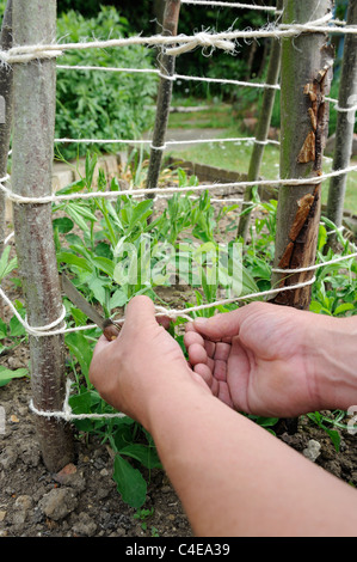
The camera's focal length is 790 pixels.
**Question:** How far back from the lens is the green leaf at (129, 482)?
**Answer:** 35.8 inches

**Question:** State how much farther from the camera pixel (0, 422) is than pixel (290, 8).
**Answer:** 5.9 inches

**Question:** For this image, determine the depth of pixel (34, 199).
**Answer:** 32.1 inches

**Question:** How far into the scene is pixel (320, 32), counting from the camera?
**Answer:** 34.6 inches

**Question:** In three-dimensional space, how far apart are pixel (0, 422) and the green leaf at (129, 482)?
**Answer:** 8.6 inches

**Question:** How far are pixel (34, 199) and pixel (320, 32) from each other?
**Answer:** 14.4 inches

